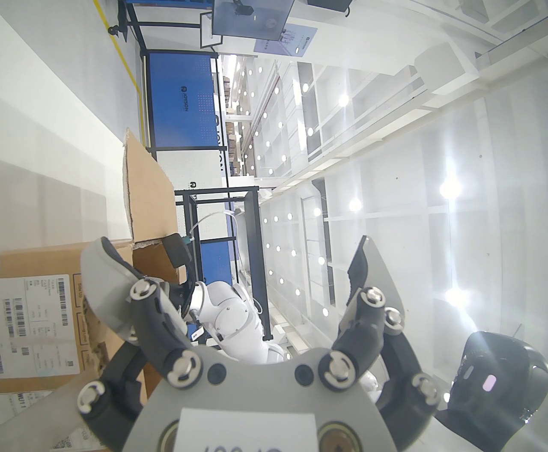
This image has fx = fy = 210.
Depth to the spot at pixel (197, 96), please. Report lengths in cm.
About 309.9 centimeters.
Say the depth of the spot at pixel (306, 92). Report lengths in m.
About 4.350 meters.
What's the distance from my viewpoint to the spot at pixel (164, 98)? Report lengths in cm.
About 298.2 centimeters.
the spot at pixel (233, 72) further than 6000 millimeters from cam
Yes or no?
No.
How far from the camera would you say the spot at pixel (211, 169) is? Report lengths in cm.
About 318.4 centimeters.
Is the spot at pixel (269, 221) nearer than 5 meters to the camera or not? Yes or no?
No.
